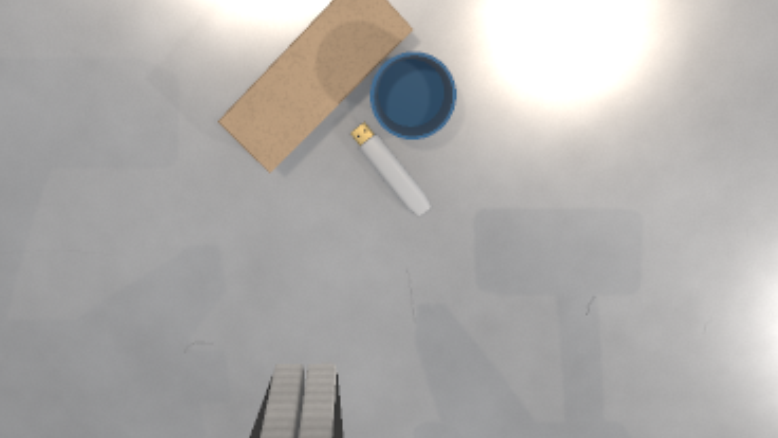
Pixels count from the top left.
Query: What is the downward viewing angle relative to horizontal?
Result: 75 degrees.
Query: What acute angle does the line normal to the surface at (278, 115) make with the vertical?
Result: 0 degrees.
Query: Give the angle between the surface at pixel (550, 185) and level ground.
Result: 0 degrees.
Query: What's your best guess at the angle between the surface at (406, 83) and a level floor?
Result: 0 degrees.
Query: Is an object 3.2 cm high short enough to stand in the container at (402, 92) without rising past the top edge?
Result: No.
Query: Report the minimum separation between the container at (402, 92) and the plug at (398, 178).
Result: 0.7 cm.
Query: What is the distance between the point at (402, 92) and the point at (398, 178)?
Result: 3.7 cm.
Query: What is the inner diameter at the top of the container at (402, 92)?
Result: 3.0 cm.
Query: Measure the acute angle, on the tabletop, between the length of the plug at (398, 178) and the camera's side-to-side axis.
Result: 52 degrees.
